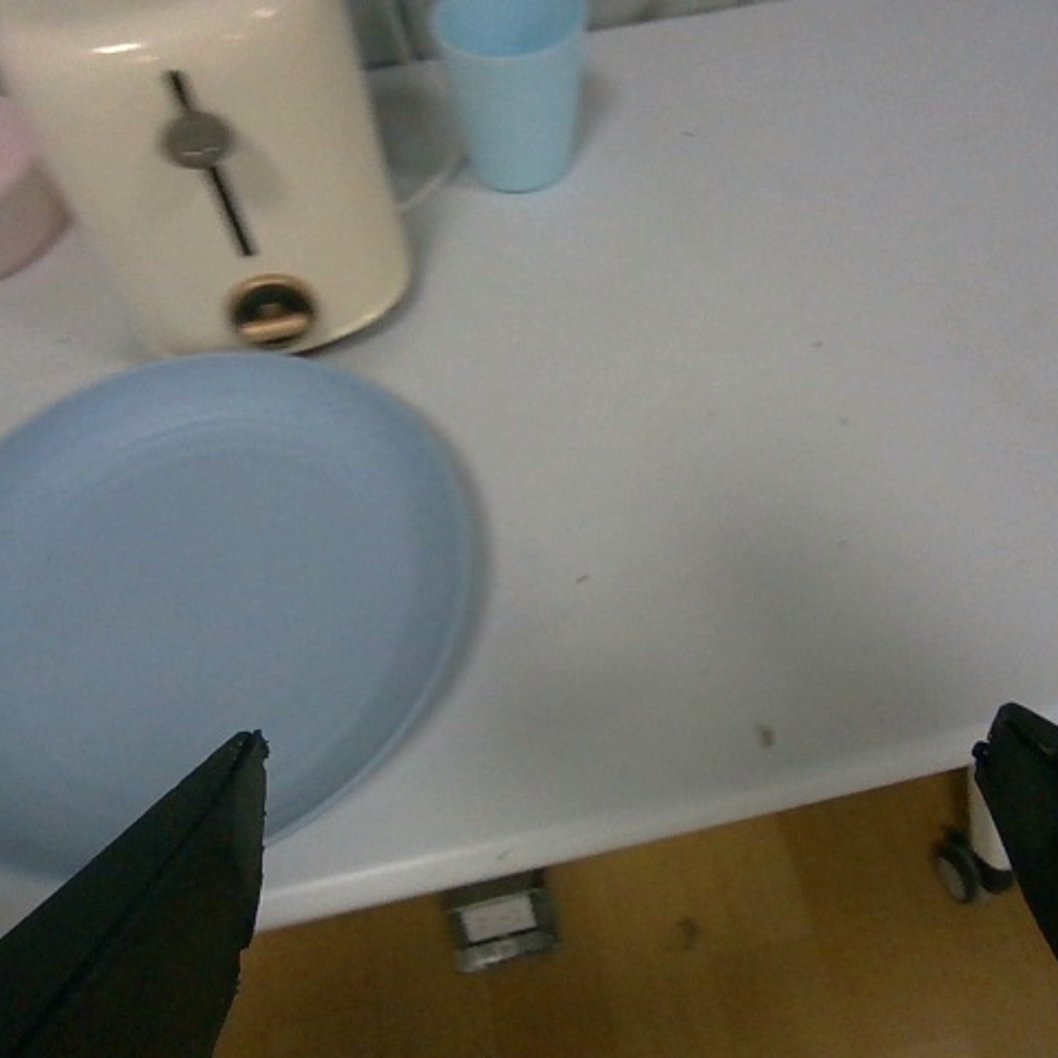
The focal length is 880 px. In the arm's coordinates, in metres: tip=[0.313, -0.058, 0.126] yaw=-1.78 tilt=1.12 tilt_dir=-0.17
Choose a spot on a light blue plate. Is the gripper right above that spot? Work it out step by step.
Light blue plate: at (214, 549)
Where the gripper would land: (586, 983)
Error right in the image: about -0.150 m
Error up in the image: about 0.162 m
Image right, in the arm's axes = (cos(yaw), sin(yaw)) = (cos(-1.78), sin(-1.78)) = (-0.208, -0.978)
Image up, in the arm's axes = (-sin(yaw), cos(yaw)) = (0.978, -0.208)
Move = error right * image right + error up * image up = -0.150 * (-0.208, -0.978) + 0.162 * (0.978, -0.208) = (0.190, 0.113) m
Goal = tip + move = (0.313, -0.058) + (0.190, 0.113) = (0.503, 0.055) m
Distance to move = sqrt(0.190^2 + 0.113^2) = 0.221 m
Lined up (within 0.02 m)? 0.221 >= 0.02, so no
